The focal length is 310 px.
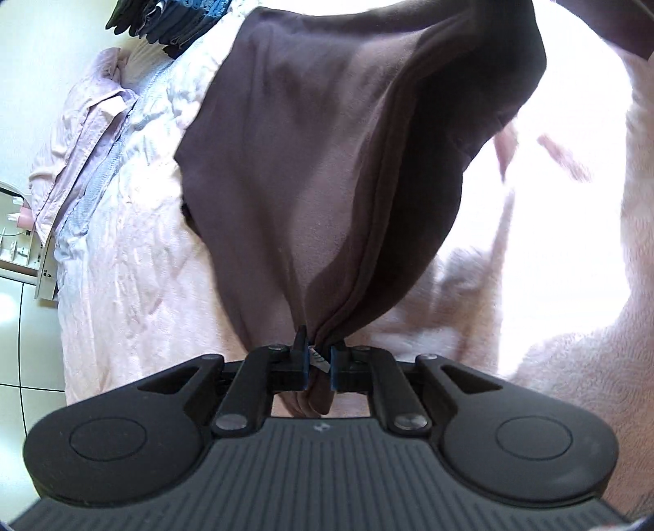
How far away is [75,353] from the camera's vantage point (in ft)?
2.441

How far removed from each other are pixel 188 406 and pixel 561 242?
0.749 ft

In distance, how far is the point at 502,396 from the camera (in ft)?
0.202

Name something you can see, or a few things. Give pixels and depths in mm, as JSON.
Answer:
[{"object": "pink bed cover", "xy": [135, 262], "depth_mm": 523}]

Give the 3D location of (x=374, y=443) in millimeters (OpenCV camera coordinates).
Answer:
(11, 35, 54)

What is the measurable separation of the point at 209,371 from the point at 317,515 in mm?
57

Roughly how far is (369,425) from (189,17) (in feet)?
3.241

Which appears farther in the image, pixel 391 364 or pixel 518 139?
pixel 518 139

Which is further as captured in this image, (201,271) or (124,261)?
(124,261)

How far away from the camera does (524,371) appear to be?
16.5 cm

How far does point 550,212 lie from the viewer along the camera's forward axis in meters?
0.172

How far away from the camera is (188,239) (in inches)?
16.48

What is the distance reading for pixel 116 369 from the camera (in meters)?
0.510

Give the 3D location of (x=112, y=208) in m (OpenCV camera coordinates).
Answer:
(-0.568, -0.160, 0.701)

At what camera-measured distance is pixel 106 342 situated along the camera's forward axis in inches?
22.21

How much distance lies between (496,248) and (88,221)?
1.184 m

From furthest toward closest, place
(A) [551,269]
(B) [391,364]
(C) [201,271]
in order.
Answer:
(C) [201,271] → (A) [551,269] → (B) [391,364]

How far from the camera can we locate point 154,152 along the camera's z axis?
1.942 feet
